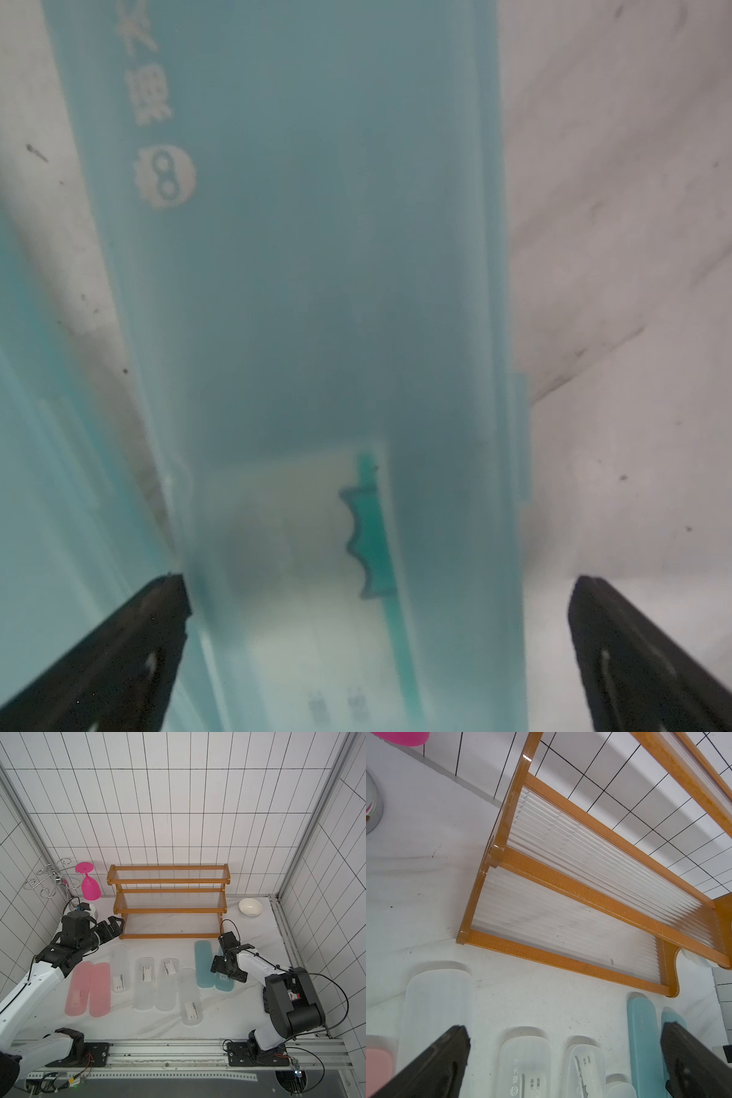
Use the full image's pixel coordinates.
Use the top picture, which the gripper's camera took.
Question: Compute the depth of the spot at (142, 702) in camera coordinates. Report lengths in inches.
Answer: Around 3 in.

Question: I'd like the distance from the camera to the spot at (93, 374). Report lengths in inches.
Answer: The camera is 4 in from the spot at (93, 374).

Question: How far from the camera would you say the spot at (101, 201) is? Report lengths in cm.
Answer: It's roughly 9 cm from the lens.

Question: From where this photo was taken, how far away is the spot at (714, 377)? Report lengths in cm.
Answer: Somewhere near 8 cm.

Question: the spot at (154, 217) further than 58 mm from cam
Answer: Yes

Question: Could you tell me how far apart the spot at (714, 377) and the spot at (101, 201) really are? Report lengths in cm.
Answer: About 14 cm apart.

